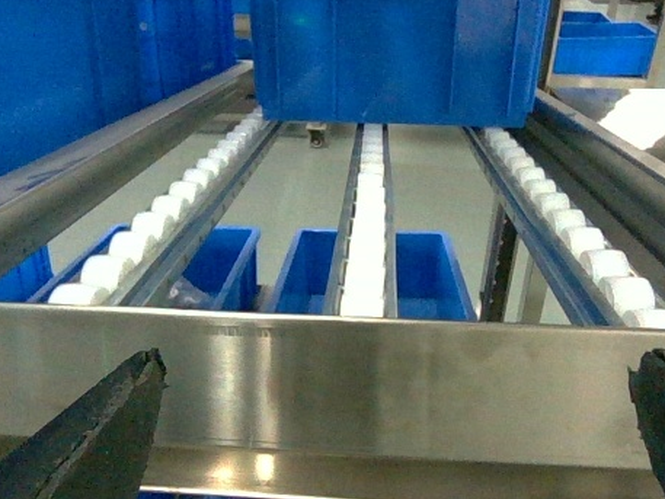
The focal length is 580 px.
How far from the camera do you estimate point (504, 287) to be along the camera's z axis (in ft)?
3.65

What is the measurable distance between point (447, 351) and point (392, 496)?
0.08 meters

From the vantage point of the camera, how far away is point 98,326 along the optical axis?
9.47 inches

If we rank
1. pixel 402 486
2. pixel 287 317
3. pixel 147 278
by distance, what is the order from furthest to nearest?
pixel 147 278
pixel 402 486
pixel 287 317

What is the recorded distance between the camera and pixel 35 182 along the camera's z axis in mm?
395

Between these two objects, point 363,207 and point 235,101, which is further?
point 235,101

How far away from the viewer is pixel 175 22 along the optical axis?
0.78m

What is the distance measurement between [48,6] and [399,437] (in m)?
0.46

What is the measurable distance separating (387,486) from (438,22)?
1.706 ft

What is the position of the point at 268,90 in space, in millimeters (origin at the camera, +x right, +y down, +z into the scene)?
(-76, -189, 693)

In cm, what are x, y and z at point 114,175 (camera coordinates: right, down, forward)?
(-18.8, -6.4, 50.4)

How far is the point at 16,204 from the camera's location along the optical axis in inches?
14.54

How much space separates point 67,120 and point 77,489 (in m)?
0.54

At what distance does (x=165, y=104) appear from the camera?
26.71 inches

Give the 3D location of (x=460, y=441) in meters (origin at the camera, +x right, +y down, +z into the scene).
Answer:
(0.054, 0.081, 0.247)

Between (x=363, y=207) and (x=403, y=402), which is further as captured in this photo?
(x=363, y=207)

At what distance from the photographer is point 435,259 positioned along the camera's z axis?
1335 mm

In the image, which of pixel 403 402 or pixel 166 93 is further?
pixel 166 93

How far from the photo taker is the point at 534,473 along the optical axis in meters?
0.26

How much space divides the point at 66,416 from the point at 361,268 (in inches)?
10.71

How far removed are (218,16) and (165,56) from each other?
242 mm

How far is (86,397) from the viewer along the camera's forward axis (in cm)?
8.3

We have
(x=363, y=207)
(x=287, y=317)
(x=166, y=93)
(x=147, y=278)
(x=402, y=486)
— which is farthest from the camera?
(x=166, y=93)
